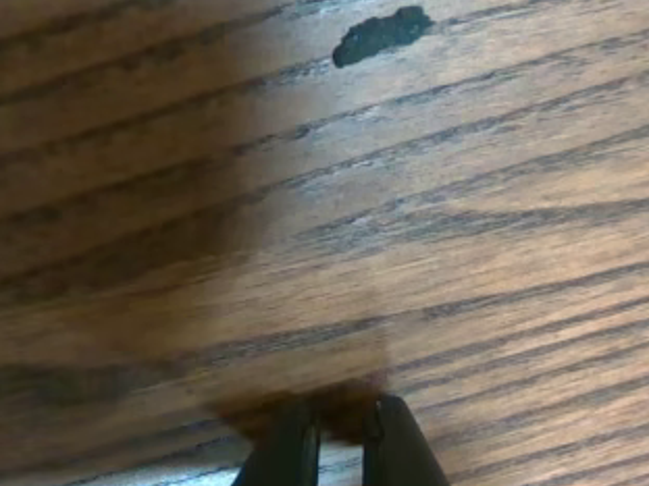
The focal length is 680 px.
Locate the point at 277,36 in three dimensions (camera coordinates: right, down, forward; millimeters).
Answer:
(-6, -25, 80)

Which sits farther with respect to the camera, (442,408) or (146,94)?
(442,408)

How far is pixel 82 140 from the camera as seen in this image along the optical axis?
0.08 metres

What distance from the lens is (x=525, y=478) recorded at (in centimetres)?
11.3

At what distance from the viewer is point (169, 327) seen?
0.09 meters

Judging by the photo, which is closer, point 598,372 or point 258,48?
point 258,48

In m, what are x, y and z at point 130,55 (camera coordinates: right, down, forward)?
(-0.023, -0.022, 0.077)

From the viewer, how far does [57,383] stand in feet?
0.29

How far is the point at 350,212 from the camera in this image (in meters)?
0.09

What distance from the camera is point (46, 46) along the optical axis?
75mm

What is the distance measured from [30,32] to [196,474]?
6.3 centimetres

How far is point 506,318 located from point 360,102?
40mm

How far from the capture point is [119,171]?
0.08 meters

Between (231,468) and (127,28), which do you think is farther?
(231,468)

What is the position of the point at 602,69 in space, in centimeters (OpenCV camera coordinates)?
(3.9, -2.4, 9.2)

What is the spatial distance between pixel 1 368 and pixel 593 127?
0.280 ft

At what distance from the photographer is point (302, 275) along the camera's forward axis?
0.300 feet

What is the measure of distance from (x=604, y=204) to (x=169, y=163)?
63mm

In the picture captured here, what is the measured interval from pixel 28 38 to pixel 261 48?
0.03 m

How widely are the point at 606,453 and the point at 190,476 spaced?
0.07m

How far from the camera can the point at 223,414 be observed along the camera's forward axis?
0.313 feet
